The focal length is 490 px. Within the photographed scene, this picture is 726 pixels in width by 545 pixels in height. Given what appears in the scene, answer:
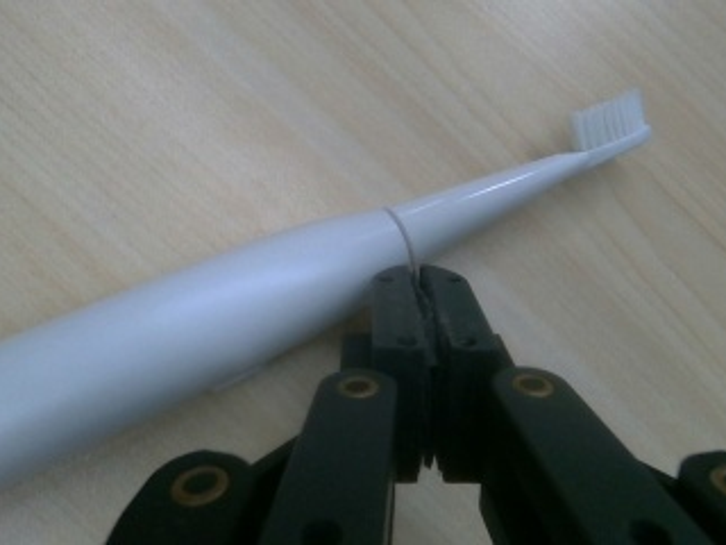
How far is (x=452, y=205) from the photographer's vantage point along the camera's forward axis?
0.112 meters

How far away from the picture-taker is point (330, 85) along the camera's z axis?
0.139 m

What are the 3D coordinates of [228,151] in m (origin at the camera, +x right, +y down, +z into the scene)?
(-0.035, -0.032, 0.129)

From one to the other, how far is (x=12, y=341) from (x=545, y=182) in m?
0.134

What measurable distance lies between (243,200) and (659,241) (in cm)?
12.6

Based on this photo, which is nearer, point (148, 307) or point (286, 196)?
point (148, 307)

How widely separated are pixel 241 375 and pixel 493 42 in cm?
12.6

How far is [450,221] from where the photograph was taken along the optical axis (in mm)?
109

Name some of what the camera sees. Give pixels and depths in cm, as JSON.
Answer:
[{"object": "toothbrush", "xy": [232, 307], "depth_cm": 10.8}]

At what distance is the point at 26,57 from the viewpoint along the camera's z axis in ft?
0.403

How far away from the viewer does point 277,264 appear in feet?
0.331

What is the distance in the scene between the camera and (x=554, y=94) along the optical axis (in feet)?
0.510

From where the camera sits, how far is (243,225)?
125mm

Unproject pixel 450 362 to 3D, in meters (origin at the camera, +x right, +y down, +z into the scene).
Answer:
(0.013, 0.014, 0.075)

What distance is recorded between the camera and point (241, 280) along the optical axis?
0.361ft

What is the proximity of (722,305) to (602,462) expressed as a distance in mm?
130

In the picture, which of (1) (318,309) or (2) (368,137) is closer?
(1) (318,309)

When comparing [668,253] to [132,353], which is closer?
[132,353]
